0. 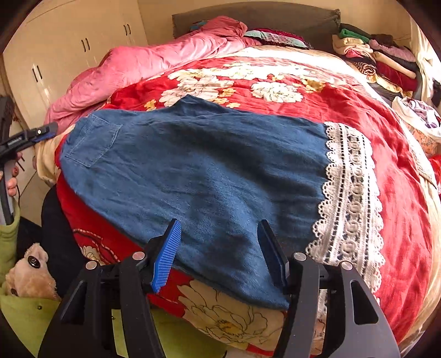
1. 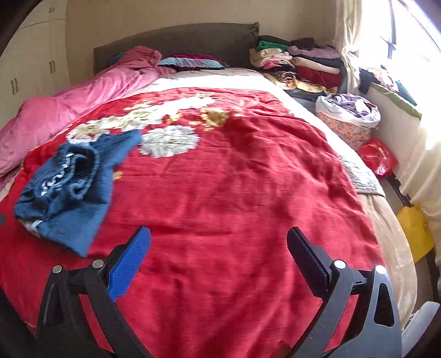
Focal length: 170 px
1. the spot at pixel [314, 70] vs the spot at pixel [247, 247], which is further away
the spot at pixel [314, 70]
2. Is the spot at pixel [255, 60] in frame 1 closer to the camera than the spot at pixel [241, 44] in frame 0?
no
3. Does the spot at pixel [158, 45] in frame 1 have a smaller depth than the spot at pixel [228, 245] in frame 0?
no
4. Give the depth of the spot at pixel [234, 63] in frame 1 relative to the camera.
156.4 centimeters
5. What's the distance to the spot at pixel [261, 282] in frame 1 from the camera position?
11.9 centimeters
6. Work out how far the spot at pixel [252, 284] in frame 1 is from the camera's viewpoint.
11.8 centimeters
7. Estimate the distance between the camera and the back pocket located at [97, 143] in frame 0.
23.6 centimeters
